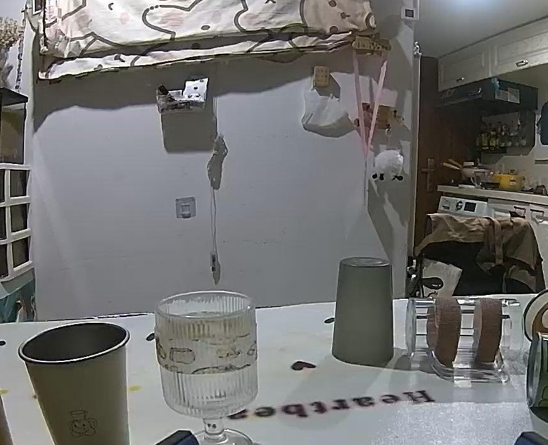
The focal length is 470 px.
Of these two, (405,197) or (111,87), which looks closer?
(111,87)

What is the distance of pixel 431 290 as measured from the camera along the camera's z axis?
54.74 inches

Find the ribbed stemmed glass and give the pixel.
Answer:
[207, 364]

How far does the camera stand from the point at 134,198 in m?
1.290

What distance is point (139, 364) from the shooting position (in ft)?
1.706

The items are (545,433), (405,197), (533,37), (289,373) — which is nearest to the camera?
(545,433)

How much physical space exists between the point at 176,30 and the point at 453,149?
9.326ft

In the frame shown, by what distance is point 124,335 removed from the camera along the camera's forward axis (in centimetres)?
32.1

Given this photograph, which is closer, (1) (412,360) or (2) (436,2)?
(1) (412,360)

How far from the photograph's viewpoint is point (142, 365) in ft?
1.704

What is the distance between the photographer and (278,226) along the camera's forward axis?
134.5cm

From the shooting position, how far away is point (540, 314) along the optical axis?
1.634 ft

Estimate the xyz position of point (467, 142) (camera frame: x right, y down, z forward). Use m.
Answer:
(1.504, -0.688, 3.527)

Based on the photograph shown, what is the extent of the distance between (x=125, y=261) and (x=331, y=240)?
595 mm

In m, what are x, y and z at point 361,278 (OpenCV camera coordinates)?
(0.096, 0.061, 0.514)

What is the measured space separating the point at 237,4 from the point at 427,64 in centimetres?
270.7

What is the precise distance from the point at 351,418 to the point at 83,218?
1097mm

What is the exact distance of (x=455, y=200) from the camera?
10.383ft
